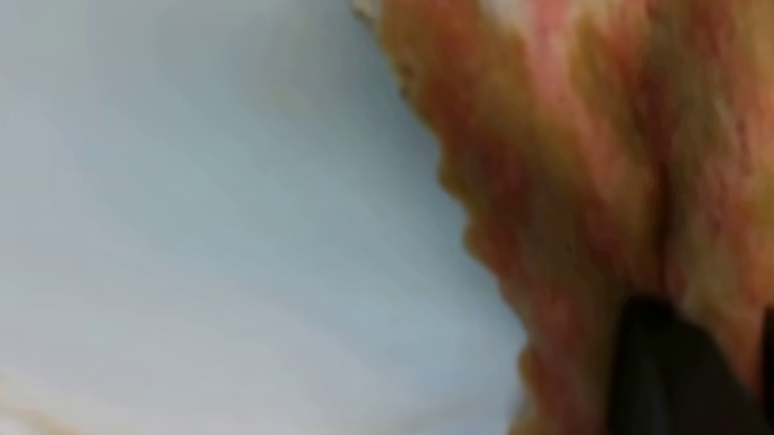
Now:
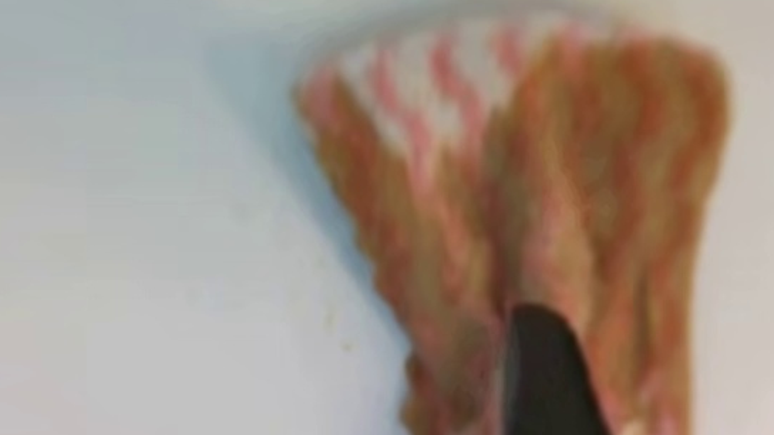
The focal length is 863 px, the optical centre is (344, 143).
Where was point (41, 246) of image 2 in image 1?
out of view
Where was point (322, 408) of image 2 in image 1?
out of view
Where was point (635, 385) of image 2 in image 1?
out of view
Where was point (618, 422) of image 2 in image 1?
out of view
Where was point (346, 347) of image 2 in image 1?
out of view
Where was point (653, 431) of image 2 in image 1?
out of view
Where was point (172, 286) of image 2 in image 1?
out of view
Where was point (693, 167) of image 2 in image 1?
out of view
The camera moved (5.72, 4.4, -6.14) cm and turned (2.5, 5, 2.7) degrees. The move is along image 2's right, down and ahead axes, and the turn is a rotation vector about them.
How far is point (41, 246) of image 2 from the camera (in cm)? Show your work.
Match in image 1: out of view, so can't triangulate
Estimated depth ≈ 19.5 cm
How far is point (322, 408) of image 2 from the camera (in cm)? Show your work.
Match in image 1: out of view, so can't triangulate
Estimated depth ≈ 20.0 cm
